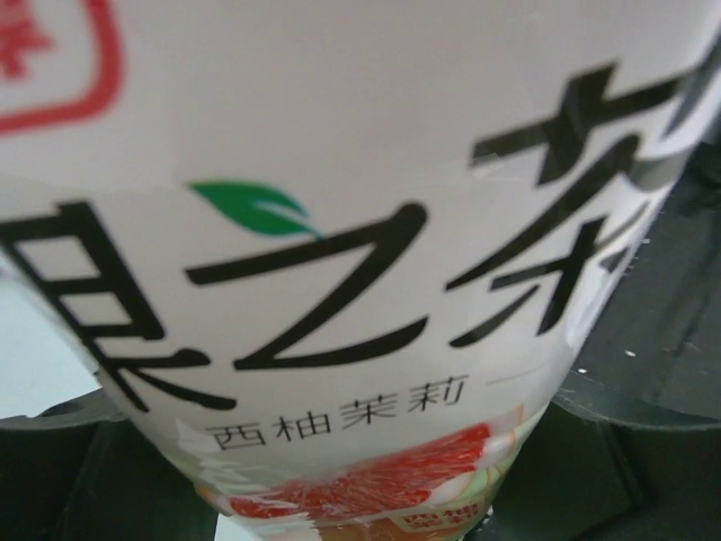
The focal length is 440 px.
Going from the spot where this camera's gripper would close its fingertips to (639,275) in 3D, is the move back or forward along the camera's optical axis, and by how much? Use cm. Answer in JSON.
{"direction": "forward", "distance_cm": 19.6}

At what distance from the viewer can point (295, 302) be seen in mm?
53

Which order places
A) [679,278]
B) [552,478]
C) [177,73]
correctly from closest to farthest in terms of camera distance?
1. [177,73]
2. [552,478]
3. [679,278]

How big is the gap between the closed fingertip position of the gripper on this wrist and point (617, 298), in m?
0.280

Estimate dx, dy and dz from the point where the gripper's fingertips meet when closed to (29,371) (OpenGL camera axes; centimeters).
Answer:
(-30.3, -7.1, -24.8)

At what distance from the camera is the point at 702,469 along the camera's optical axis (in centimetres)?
5.0

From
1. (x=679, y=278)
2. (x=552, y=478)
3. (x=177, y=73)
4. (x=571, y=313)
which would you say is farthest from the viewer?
(x=679, y=278)

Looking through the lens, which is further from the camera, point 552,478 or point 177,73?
point 552,478

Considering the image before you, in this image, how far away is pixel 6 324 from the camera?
16.13 inches

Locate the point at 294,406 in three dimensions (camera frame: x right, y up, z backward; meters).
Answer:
(-0.010, -0.019, -0.064)

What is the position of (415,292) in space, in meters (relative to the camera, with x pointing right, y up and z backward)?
(0.006, -0.002, -0.054)

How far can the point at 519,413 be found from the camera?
0.243 ft

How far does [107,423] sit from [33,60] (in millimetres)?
53

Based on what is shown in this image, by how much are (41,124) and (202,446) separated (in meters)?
0.051

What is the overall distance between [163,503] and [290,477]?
3.0 cm

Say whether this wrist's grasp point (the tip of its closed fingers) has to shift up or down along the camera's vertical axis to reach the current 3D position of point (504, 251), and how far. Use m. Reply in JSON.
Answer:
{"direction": "up", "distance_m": 0.020}

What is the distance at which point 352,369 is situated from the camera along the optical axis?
6.1cm

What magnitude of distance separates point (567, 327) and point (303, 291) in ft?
0.130

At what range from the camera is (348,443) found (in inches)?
2.81

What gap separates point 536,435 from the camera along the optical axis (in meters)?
0.090

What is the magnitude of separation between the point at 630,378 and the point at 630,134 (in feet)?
1.125

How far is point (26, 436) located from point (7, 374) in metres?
0.455

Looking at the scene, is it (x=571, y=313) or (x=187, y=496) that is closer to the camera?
(x=571, y=313)

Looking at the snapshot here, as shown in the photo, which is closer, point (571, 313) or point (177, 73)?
point (177, 73)

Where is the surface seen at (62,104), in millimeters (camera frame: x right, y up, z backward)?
(-29, 16, -42)

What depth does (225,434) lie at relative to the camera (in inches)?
2.67

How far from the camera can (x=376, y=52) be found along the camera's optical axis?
0.041 m
